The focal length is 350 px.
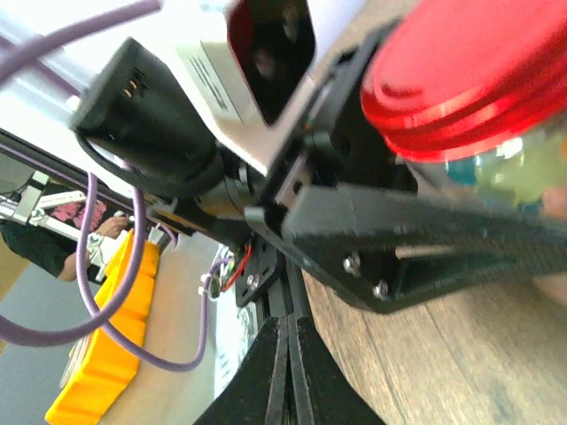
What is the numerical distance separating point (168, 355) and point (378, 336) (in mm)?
346

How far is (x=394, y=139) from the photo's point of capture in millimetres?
89

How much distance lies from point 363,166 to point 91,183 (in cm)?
28.1

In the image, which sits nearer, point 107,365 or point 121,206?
point 107,365

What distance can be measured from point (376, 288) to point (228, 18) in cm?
10.5

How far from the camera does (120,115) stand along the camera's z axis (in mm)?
159

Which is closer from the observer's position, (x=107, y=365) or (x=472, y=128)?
(x=472, y=128)

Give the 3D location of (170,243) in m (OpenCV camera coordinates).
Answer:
(-0.245, 0.069, 0.761)

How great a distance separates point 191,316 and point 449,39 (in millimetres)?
447

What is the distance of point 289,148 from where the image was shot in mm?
144

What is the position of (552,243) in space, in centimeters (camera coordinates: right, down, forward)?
(7.0, 0.8, 8.9)

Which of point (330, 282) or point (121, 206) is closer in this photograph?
point (330, 282)

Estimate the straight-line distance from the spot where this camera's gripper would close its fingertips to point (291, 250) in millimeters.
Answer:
39

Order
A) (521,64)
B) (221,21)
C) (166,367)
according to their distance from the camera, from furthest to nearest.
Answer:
1. (166,367)
2. (221,21)
3. (521,64)

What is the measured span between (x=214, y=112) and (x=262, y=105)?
0.020m

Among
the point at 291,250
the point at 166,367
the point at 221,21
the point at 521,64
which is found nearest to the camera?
the point at 521,64

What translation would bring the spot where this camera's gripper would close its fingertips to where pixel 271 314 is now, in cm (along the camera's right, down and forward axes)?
(-1.1, 5.8, 21.6)

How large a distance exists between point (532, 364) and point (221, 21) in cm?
17.1

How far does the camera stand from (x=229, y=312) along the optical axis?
375 millimetres

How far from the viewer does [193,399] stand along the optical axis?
347mm

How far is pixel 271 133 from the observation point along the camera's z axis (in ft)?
0.461

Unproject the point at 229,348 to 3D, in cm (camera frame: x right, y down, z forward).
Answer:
(-5.2, 13.4, 33.9)

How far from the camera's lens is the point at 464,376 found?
0.159m

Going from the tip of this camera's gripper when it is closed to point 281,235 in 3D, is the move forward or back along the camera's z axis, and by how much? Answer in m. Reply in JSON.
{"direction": "forward", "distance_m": 0.041}

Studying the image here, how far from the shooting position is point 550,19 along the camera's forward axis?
0.063 m

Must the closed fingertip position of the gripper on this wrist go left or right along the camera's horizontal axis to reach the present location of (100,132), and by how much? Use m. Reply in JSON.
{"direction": "left", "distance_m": 0.088}

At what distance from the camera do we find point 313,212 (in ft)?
0.377
